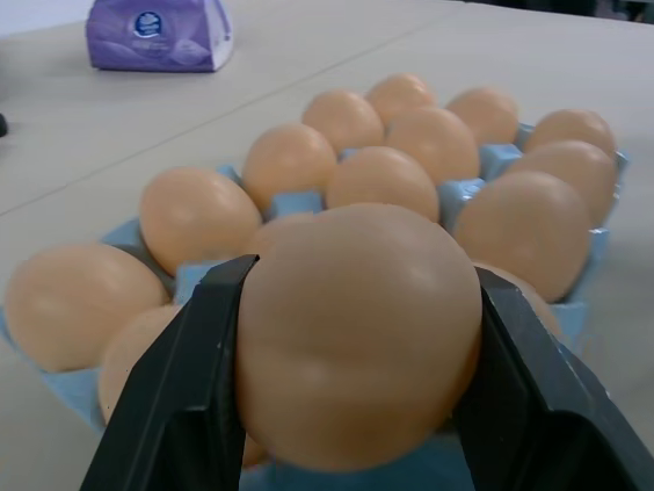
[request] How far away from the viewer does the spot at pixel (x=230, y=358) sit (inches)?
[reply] 2.7 inches
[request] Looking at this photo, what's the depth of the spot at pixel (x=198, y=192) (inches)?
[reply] 6.5 inches
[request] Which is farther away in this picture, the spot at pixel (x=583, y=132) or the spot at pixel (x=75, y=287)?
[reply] the spot at pixel (x=583, y=132)
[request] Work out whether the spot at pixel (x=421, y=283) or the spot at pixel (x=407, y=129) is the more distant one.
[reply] the spot at pixel (x=407, y=129)
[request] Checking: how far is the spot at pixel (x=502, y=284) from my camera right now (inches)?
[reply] 3.1 inches
